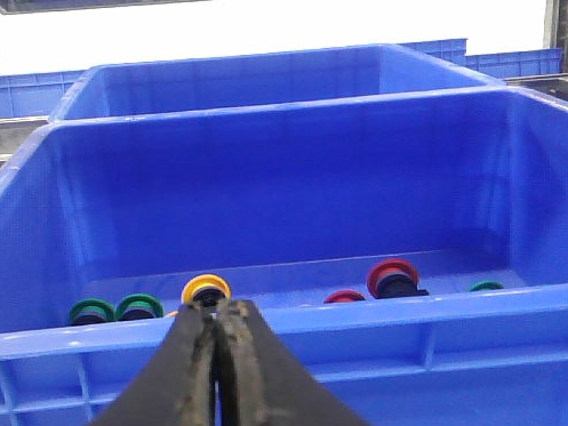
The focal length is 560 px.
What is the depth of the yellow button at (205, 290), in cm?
42.9
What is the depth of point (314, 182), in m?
0.52
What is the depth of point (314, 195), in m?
0.52
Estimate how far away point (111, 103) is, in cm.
80.2
